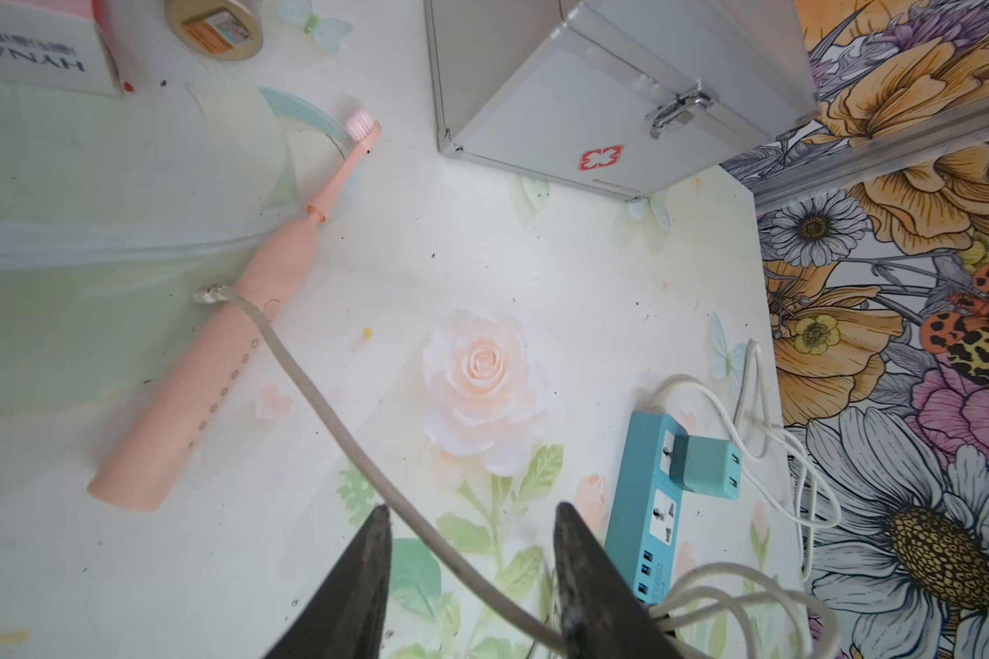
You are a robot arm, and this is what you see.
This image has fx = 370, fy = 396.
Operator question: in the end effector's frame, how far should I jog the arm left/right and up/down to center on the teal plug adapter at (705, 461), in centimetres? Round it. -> Right: 19 cm; down: 15 cm.
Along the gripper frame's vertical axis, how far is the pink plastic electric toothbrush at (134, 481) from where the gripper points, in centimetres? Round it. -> Down: 3 cm.
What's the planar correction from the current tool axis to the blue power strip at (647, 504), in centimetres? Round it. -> Right: 14 cm; down: 18 cm.
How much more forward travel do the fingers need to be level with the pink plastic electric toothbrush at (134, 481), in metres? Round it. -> 0.04 m.
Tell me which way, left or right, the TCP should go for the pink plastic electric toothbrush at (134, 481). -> Left.
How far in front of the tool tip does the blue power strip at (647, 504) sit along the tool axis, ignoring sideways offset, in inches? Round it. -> 6 in.
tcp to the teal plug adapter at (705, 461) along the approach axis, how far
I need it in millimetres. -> 166 mm.
